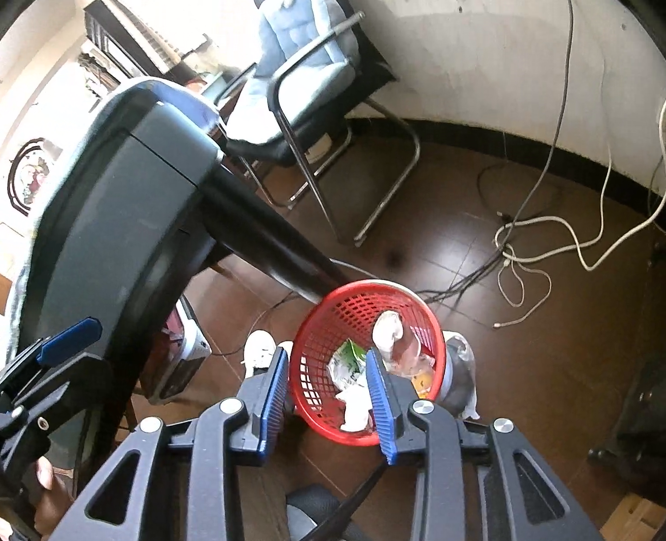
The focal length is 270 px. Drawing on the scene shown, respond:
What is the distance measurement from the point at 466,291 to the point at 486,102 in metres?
0.607

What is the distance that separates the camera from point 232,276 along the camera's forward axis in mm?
1221

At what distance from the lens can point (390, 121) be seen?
3.401ft

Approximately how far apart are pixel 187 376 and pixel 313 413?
56.1 cm

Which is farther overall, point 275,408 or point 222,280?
point 222,280

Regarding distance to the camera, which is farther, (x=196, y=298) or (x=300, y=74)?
(x=196, y=298)

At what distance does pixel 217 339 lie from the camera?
42.57 inches

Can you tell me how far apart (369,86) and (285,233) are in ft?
2.042

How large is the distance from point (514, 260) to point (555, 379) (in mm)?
341

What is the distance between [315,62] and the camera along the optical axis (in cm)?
65.8

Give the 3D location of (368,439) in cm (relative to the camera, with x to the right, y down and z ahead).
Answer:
(4.0, 18.5, 25.9)

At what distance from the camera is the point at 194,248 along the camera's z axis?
0.265 meters

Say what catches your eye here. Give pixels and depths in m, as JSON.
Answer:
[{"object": "blue-cushioned chair", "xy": [308, 87], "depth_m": 0.603}, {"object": "tissue", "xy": [355, 408], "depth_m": 0.334}]

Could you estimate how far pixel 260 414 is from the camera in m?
0.075

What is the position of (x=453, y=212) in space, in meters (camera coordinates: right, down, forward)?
(0.388, -0.192, 0.809)

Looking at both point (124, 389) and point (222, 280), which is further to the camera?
point (222, 280)

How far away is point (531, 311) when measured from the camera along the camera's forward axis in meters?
0.561

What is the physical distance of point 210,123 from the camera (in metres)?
0.249
